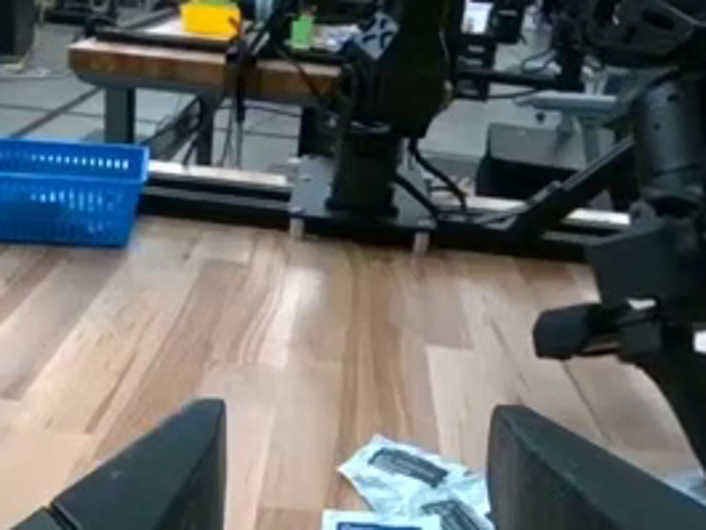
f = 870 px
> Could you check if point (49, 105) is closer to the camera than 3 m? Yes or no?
No.
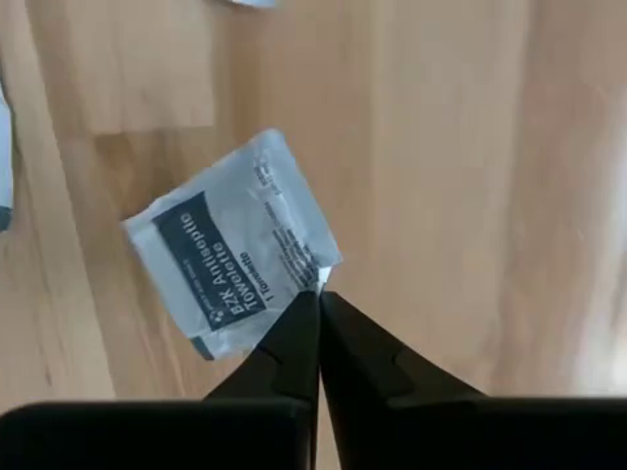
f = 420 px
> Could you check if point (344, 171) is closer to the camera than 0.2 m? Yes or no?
Yes.
